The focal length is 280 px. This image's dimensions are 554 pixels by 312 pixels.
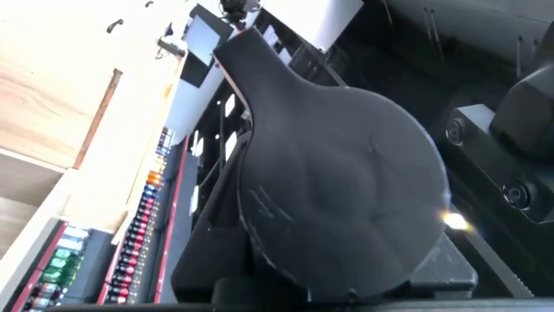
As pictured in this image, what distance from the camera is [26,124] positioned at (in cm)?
66.0

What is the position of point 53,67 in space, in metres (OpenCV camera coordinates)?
(-0.485, -0.191, 0.605)

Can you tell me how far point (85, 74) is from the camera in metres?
0.624

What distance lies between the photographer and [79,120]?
68.0cm

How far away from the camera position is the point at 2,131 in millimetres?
659

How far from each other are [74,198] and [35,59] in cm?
40.1

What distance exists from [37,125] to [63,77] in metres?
0.149

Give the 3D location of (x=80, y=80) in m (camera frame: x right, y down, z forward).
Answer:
(-0.442, -0.169, 0.628)

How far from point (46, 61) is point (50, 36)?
0.057m

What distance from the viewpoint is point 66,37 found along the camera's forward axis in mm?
585

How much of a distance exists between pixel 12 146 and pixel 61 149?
10.4cm

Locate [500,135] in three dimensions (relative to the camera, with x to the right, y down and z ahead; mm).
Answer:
(160, -14, 196)

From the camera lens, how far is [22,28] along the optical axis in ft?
1.833

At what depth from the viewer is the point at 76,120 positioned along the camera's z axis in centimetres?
67.9

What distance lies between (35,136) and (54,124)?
2.47 inches

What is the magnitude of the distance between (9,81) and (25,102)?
52 millimetres

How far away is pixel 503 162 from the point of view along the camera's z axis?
19.1 centimetres

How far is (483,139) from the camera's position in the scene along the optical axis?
0.664 ft
